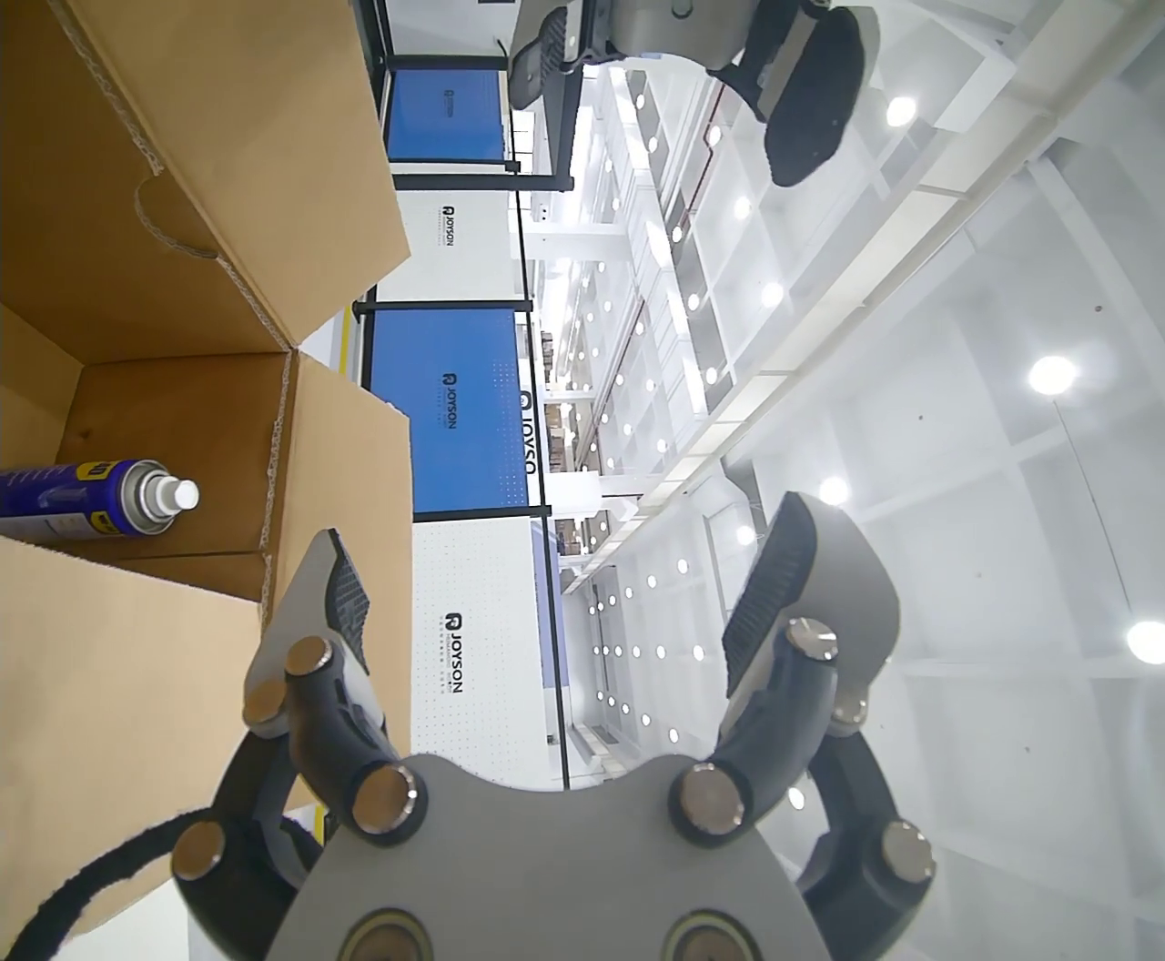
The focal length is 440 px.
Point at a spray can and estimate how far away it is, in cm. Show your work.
Pixel: (98, 499)
Edge pixels: (95, 461), (101, 537)
Size in the image = sqrt((101 - 95)^2 + (537 - 461)^2) = 76 px
True size: about 4.3 cm
Depth = focal length * true size / size in the image = 440 * 4.3 / 76 = 24.9 cm
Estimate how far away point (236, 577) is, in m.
0.263
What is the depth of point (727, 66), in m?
0.177
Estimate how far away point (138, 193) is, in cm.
18.9
